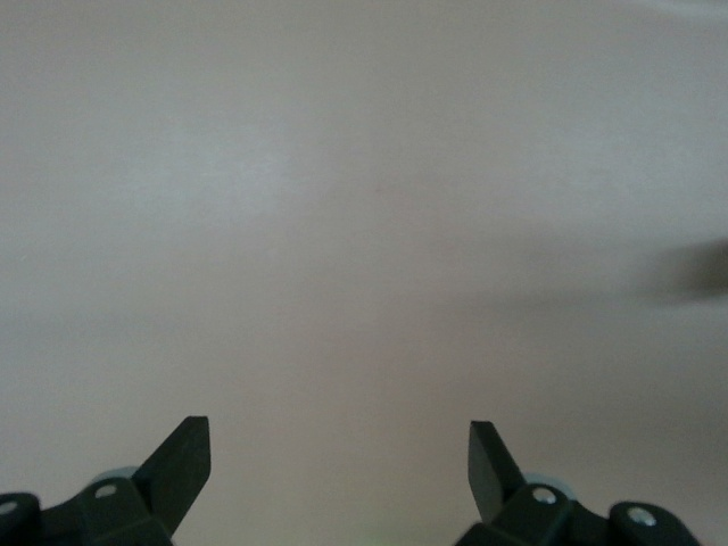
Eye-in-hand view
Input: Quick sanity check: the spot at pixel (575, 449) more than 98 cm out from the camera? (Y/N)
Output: N
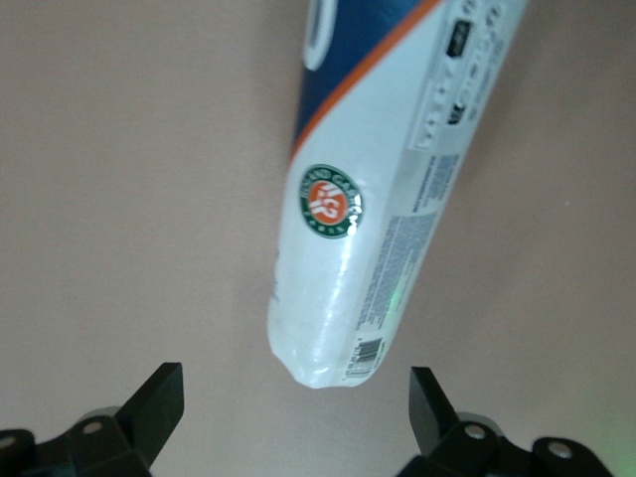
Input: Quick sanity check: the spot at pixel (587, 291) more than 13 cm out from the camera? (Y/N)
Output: Y
